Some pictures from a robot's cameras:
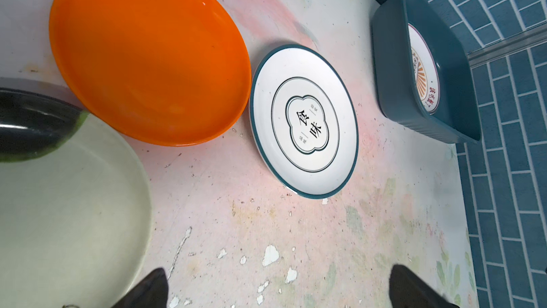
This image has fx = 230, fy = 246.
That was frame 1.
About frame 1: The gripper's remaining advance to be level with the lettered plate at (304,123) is 213 millimetres.
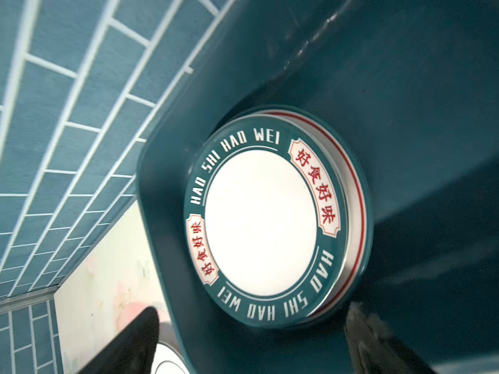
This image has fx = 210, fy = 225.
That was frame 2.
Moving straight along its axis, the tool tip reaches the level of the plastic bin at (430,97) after 106 millimetres.
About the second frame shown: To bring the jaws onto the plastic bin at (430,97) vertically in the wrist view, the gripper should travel 79 millimetres up.
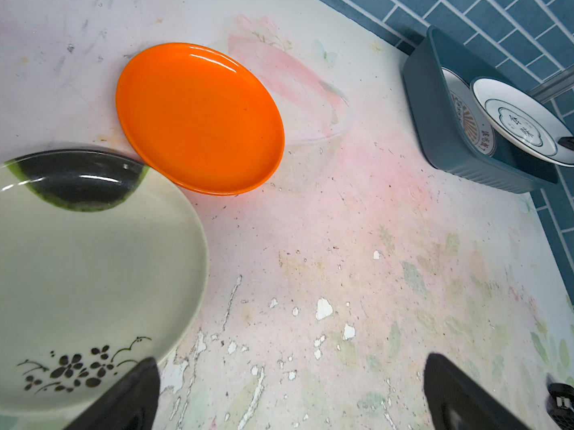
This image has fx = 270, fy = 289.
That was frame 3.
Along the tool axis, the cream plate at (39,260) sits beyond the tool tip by 83 millimetres.
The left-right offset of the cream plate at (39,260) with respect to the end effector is 159 millimetres to the left.
